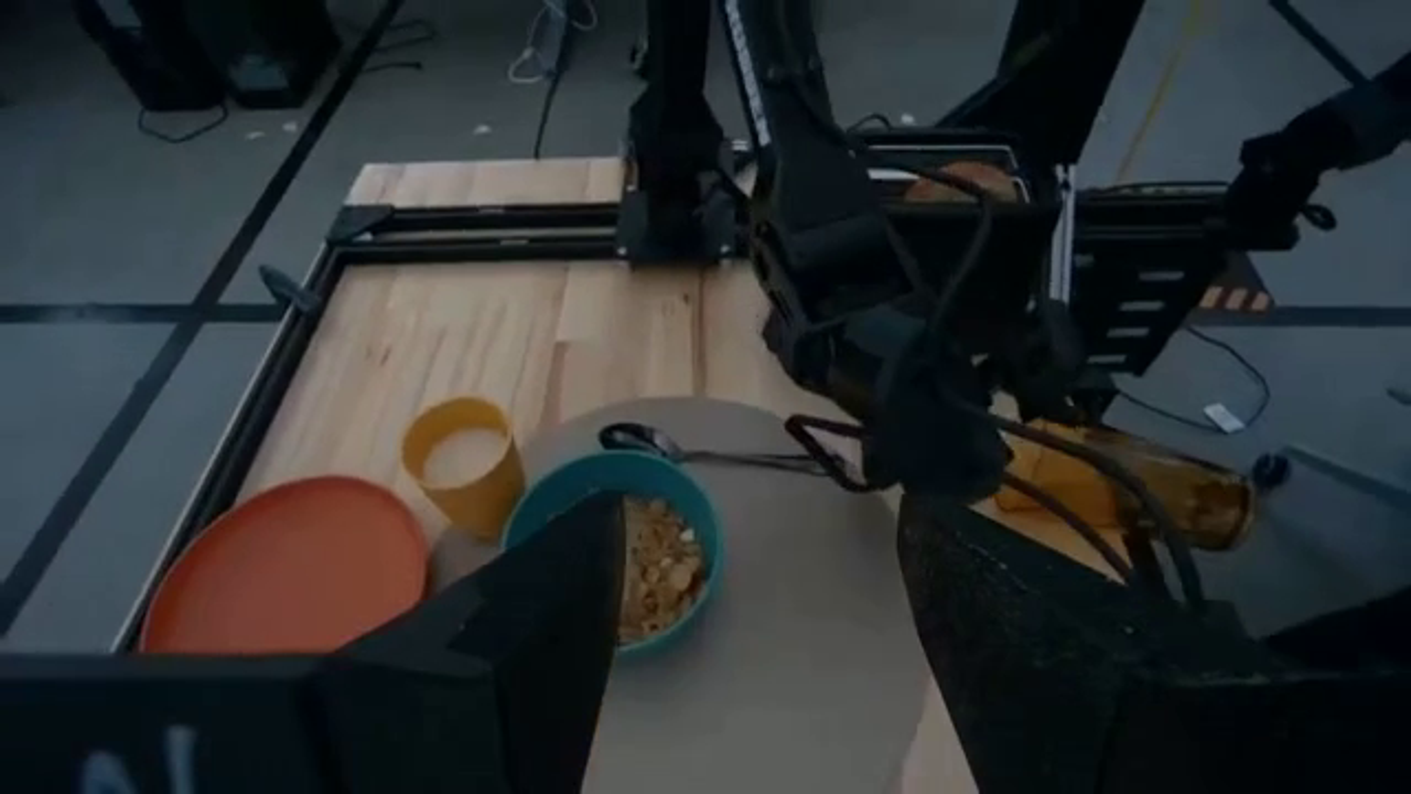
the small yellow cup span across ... 9.4 cm.
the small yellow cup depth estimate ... 50.3 cm.
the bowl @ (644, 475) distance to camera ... 53.8 cm.
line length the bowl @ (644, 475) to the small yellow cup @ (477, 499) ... 12.1 cm.
